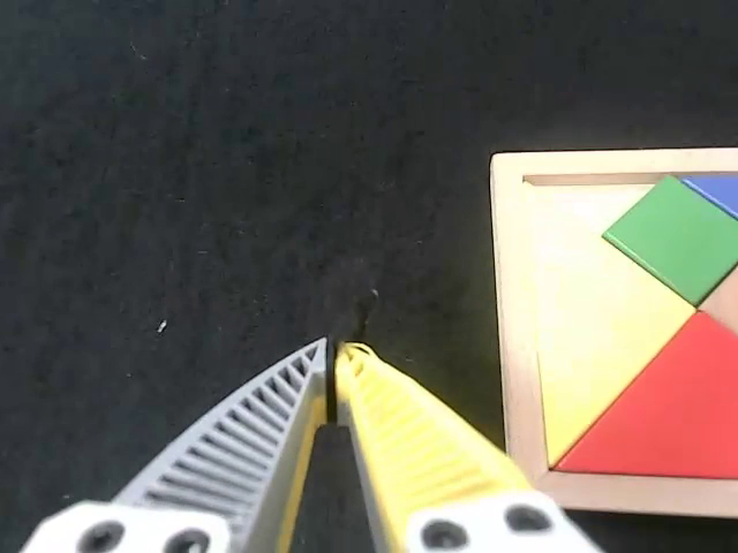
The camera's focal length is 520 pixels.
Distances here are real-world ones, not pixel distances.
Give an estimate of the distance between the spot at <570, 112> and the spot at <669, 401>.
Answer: approx. 0.113 meters
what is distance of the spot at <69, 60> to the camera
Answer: approx. 0.252 meters
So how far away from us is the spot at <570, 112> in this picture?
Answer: approx. 0.207 meters
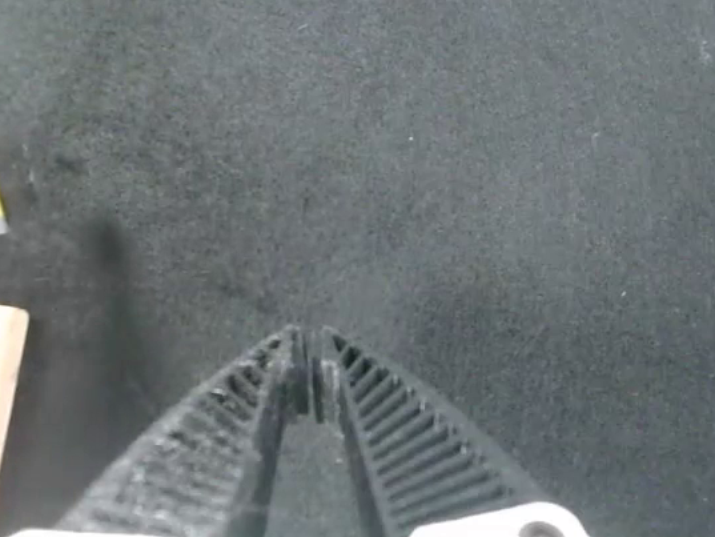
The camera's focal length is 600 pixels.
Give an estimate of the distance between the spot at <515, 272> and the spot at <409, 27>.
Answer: approx. 0.086 meters
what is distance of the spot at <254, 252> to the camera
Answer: approx. 0.179 meters
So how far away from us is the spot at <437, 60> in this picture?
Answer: approx. 0.193 meters
